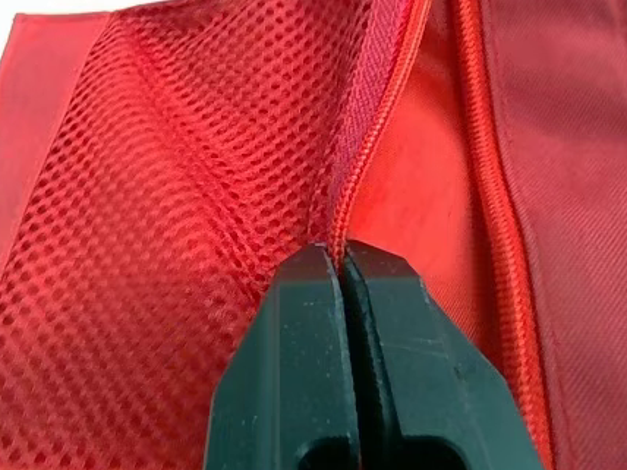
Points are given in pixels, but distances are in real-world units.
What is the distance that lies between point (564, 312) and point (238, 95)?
0.264ft

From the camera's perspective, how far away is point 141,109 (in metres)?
0.134

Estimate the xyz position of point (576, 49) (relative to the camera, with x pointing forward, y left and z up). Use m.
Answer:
(0.114, -0.052, 0.037)

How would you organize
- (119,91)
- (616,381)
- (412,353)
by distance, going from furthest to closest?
(119,91) → (616,381) → (412,353)

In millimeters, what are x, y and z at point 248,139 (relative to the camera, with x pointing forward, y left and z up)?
(123, 14, 21)

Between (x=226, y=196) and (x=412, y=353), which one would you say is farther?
(x=226, y=196)

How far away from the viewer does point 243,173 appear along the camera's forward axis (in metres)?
0.118

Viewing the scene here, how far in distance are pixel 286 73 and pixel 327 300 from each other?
7.0cm

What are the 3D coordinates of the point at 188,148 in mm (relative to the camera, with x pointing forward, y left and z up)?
(127, 28, 19)

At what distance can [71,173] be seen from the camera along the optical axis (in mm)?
131

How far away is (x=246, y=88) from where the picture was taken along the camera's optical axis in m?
0.128

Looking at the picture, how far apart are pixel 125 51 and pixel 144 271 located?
0.217ft

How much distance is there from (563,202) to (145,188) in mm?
82

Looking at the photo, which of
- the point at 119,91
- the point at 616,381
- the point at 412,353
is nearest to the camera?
the point at 412,353

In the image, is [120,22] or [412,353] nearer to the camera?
[412,353]

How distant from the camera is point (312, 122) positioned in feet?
0.387

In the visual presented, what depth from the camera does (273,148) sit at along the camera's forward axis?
0.388 ft

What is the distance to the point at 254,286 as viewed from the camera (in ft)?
0.342

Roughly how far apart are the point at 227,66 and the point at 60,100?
47 mm

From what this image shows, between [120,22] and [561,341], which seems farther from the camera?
[120,22]

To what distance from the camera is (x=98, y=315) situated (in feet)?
0.363

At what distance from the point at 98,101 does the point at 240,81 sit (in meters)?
0.038

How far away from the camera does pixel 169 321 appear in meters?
0.105
